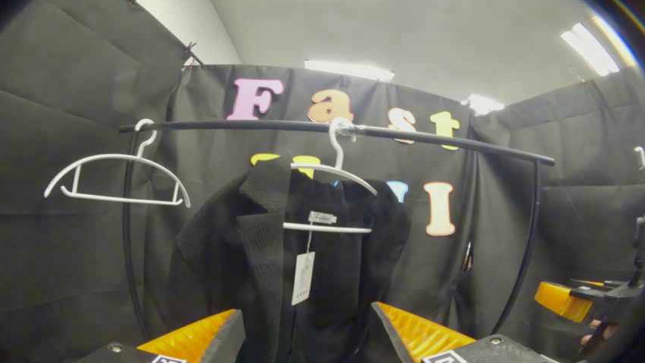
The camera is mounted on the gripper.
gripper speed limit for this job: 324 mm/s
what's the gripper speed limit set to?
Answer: 324 mm/s
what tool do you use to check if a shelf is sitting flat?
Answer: a spirit level
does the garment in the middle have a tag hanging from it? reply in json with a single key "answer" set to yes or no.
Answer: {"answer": "yes"}
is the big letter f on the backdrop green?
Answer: no, it's pink
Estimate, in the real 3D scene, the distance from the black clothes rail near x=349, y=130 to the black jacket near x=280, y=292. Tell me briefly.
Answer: Approximately 11.5 inches.
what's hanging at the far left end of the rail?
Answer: it's an empty white clothes hanger.
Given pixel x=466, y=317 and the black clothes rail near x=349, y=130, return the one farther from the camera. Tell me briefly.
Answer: That would be pixel x=466, y=317.
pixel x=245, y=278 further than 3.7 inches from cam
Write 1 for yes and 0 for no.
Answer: 1
